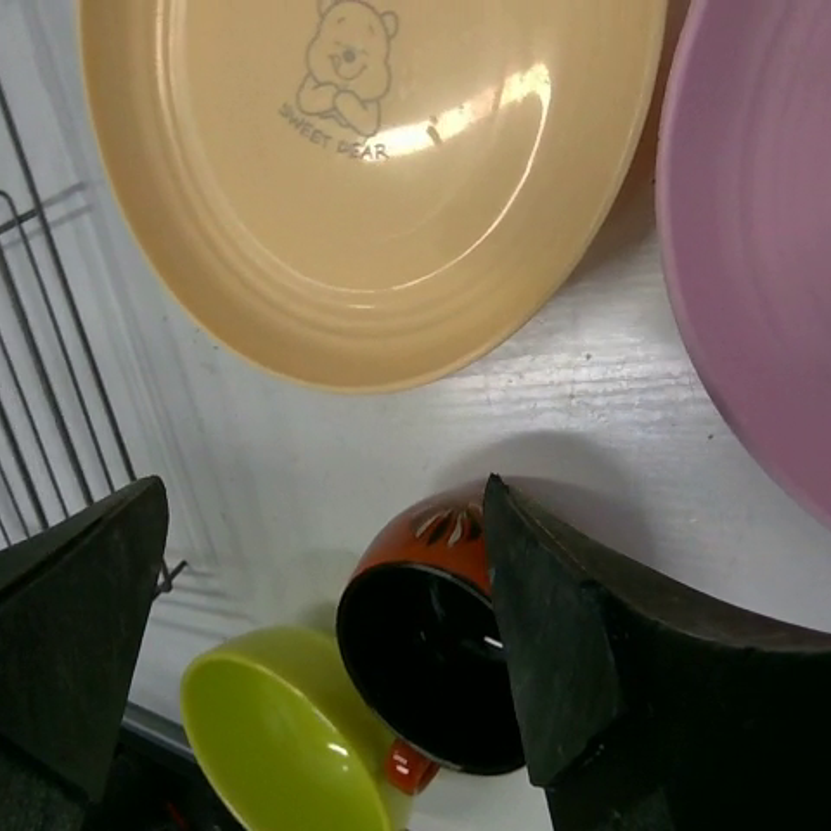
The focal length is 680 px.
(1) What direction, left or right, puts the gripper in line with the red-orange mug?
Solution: right
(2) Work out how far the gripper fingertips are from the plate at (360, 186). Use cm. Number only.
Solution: 12.1
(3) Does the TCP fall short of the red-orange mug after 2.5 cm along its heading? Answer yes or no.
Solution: no
